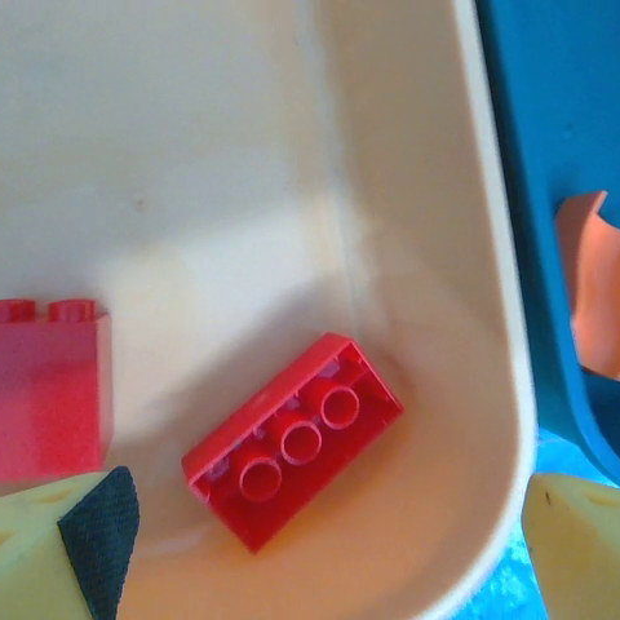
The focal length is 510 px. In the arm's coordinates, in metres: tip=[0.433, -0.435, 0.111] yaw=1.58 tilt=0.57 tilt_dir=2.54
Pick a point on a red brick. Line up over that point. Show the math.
Red brick: pixel (293, 439)
Where the gripper would land: (255, 431)
Gap right in the image ≈ 0.012 m
Gap up in the image ≈ -0.003 m
Image right, in the arm's axes = (cos(yaw), sin(yaw)) = (cos(1.58), sin(1.58)) = (-0.009, 1.000)
Image up, in the arm's axes = (-sin(yaw), cos(yaw)) = (-1.000, -0.009)
Move = gap right × image right + gap up × image up = 0.012 × (-0.009, 1.000) + (-0.003) × (-1.000, -0.009) = (0.003, 0.012) m
Goal = tip + move = (0.433, -0.435) + (0.003, 0.012) = (0.436, -0.423) m
Length of the move = √(0.003² + 0.012²) = 0.012 m
Already lined up (within 0.02 m)? 0.012 < 0.02, so yes
